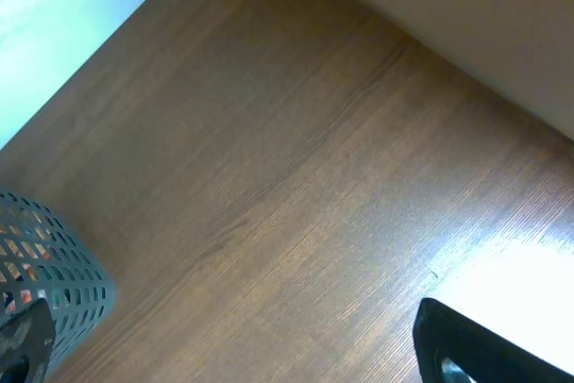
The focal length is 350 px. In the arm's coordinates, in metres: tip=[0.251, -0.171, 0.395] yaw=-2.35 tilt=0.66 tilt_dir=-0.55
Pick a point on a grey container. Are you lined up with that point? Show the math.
Grey container: pixel (5, 244)
Where the gripper would land if it went straight down: (290, 275)
Error right in the picture ≈ -0.284 m
Error up in the picture ≈ 0.033 m
Picture right, in the arm's axes = (cos(yaw), sin(yaw)) = (cos(-2.35), sin(-2.35)) = (-0.703, -0.711)
Picture up, in the arm's axes = (-sin(yaw), cos(yaw)) = (0.711, -0.703)
Move = error right × picture right + error up × picture up = -0.284 × (-0.703, -0.711) + 0.033 × (0.711, -0.703) = (0.223, 0.179) m
New position = tip + move = (0.251, -0.171) + (0.223, 0.179) = (0.474, 0.008) m
Length of the move = √(0.223² + 0.179²) = 0.286 m
Lined up (within 0.02 m)? 0.286 ≥ 0.02, so no
